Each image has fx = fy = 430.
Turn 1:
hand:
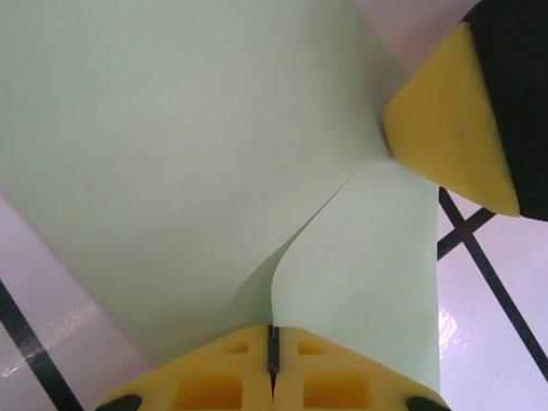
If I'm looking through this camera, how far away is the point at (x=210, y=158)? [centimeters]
9.8cm.
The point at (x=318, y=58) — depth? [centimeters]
10.8cm.
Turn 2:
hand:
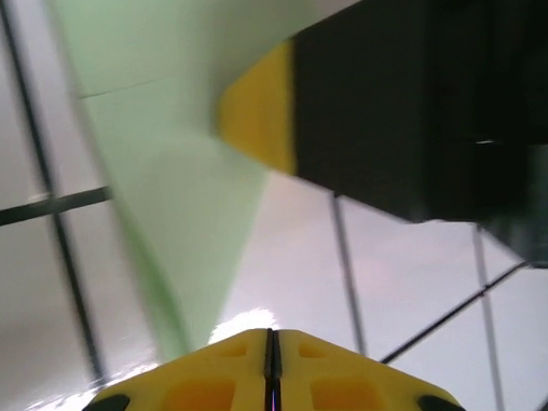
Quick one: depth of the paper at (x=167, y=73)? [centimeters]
13.0cm.
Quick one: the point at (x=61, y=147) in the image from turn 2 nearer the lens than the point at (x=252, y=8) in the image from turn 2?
Yes.
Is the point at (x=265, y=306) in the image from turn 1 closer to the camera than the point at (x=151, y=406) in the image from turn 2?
No.
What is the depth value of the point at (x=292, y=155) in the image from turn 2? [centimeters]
11.0cm.
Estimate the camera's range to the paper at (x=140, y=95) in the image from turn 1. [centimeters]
9.6cm.
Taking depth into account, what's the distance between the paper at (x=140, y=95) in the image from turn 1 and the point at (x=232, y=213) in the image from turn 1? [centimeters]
3.4cm.
